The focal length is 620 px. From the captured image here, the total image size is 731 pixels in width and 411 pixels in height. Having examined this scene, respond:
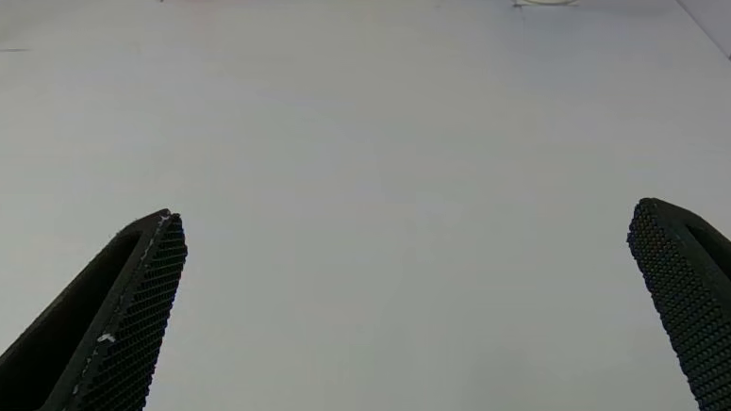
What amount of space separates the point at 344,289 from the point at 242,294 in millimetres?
46

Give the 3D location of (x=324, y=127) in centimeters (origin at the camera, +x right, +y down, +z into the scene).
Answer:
(-2.5, -4.7, 37.7)

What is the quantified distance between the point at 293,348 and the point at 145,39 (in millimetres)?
317

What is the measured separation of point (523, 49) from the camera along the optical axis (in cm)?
45.1

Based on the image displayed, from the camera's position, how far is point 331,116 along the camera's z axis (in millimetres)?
386

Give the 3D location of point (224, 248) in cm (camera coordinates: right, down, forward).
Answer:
(-6.9, 2.1, 29.8)

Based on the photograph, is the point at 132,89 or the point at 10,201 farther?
the point at 132,89

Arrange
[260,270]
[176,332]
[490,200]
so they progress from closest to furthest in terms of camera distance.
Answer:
1. [176,332]
2. [260,270]
3. [490,200]

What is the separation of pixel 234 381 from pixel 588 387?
0.458ft

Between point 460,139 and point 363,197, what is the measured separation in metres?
0.078

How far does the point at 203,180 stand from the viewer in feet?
1.111

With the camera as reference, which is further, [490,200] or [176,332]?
[490,200]

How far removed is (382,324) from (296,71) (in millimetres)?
228

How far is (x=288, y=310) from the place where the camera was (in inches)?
10.55

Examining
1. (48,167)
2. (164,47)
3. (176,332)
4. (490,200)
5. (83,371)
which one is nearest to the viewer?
(83,371)

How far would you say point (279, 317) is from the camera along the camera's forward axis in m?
0.265

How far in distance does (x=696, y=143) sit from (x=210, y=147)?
28.4 centimetres

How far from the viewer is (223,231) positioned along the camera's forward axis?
12.10 inches

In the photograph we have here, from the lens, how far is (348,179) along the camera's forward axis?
338 mm

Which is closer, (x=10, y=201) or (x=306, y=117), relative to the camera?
(x=10, y=201)

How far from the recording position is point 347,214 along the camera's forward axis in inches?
12.47

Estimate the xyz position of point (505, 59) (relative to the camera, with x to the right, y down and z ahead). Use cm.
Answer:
(9.8, -10.2, 44.2)

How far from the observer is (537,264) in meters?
0.289
